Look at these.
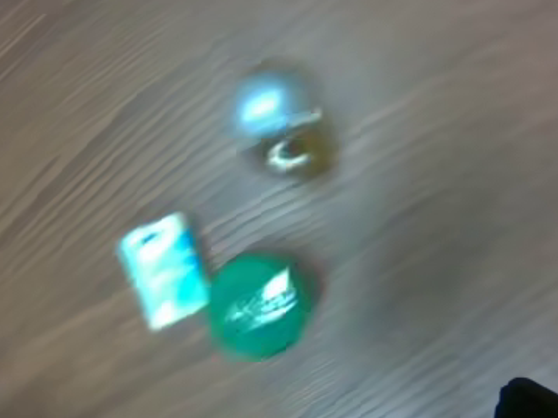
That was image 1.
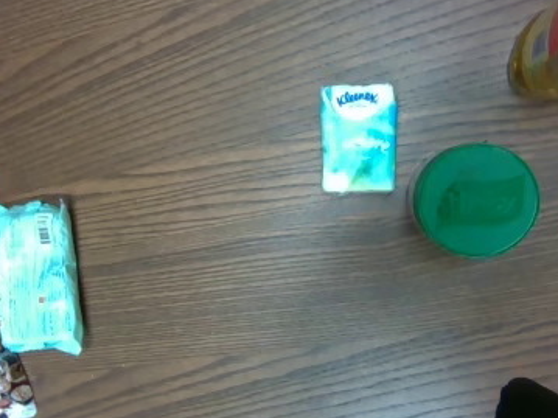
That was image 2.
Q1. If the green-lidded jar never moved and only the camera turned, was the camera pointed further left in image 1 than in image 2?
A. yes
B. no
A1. B

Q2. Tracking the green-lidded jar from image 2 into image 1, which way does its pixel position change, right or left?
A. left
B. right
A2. A

